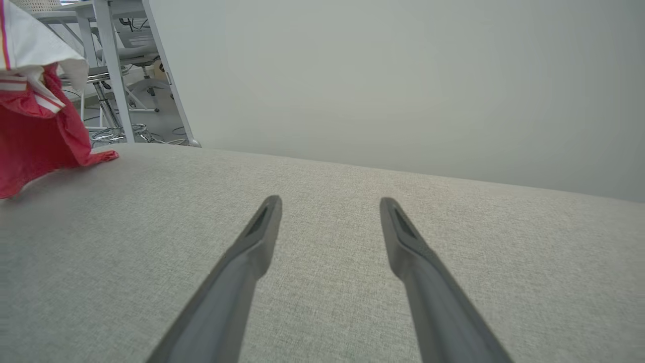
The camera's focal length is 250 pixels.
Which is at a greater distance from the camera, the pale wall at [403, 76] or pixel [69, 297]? pale wall at [403, 76]
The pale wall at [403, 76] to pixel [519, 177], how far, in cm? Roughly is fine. 31
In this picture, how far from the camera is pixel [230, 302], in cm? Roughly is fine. 6
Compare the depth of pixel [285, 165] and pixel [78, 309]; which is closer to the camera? pixel [78, 309]
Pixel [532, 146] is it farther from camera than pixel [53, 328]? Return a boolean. true
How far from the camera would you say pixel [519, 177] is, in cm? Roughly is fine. 48
